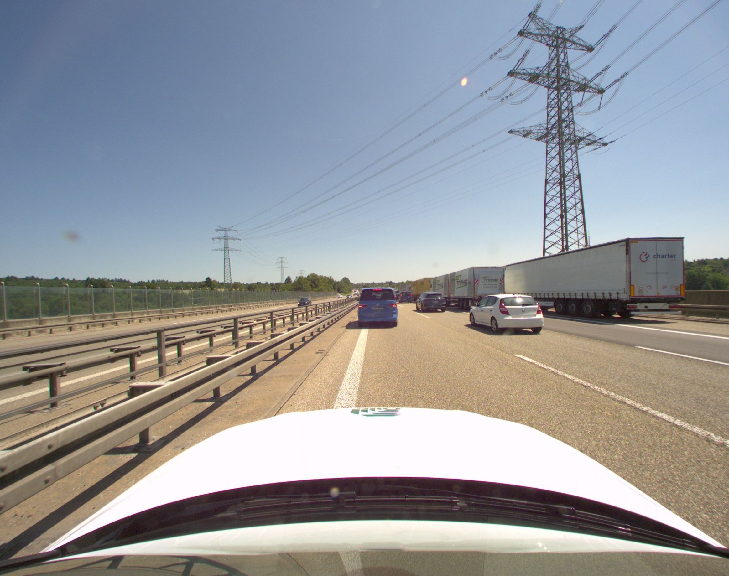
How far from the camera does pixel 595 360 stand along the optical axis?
6474mm

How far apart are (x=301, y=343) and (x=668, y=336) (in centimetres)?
1182

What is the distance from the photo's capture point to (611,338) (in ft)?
31.1

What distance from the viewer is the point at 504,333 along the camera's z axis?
11334 millimetres

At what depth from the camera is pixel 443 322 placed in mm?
15872

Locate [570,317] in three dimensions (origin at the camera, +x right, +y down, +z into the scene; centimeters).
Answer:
(1173, 169, 1699)

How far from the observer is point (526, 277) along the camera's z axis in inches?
938

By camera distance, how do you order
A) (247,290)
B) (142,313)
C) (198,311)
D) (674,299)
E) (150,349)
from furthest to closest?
(247,290)
(198,311)
(142,313)
(674,299)
(150,349)

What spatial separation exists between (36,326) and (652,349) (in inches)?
1312

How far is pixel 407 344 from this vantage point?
30.1ft

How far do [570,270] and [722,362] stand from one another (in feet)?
44.3

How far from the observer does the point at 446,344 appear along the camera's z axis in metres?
8.99

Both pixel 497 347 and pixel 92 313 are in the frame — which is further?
pixel 92 313

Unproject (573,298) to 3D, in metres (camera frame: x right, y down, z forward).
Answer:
(12.76, 0.62, 18.19)

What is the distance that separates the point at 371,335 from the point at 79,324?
2513cm

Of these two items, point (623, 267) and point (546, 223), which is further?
point (546, 223)

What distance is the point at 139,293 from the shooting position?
31.7m

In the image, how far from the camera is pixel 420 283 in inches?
2065

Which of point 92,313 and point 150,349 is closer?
point 150,349

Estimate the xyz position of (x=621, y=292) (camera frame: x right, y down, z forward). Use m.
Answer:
(12.58, 0.22, 14.54)

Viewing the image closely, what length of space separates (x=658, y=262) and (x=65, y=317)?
38002mm

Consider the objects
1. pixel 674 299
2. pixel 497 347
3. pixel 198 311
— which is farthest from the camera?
pixel 198 311

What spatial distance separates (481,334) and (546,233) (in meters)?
66.4
